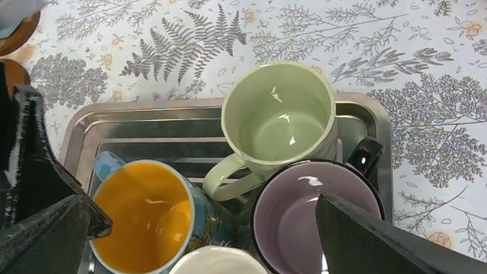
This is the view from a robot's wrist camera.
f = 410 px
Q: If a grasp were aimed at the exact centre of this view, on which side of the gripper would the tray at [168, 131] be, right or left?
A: left
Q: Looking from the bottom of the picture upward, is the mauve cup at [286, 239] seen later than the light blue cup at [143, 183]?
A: no
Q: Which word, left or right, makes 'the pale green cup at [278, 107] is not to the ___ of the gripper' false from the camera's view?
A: right
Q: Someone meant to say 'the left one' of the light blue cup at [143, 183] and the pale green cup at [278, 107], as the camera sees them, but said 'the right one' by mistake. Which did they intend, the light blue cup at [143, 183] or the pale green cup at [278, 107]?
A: the light blue cup
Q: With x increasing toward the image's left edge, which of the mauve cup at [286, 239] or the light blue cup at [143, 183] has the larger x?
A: the light blue cup
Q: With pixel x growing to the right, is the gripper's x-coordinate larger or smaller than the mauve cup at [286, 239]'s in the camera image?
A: smaller
